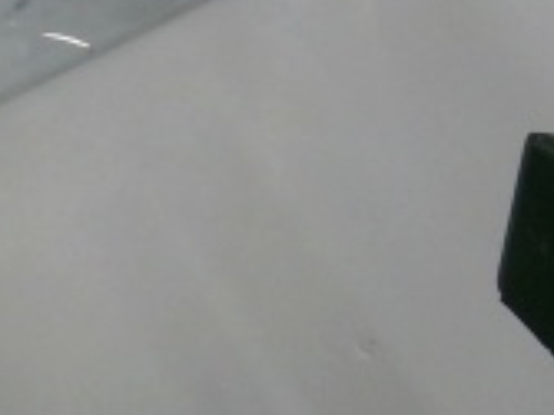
Q1. Are the camera and the spot at 386,376 separated by more than 20 inches? Write 1 for yes and 0 for no.
A1. 0

Q2. How far is the spot at 200,71 from me, looking through this camera (inches)? Round it. Leave out the unit.
A2. 9

Q3. I want to know how far the spot at 403,267 is from the camera. (in inches) Round it. Leave out the unit.
A3. 8

Q4. Could you figure out which of the spot at 535,260 and the spot at 320,194 is farther away?
A4. spot at 320,194

Q5. Estimate the camera's range to the spot at 273,21. (in inches) Round it. Leave out the unit.
A5. 10

Q6. Find the distance between the spot at 386,376 and the spot at 200,71. (in inches) Round it. Leave out the unit.
A6. 4

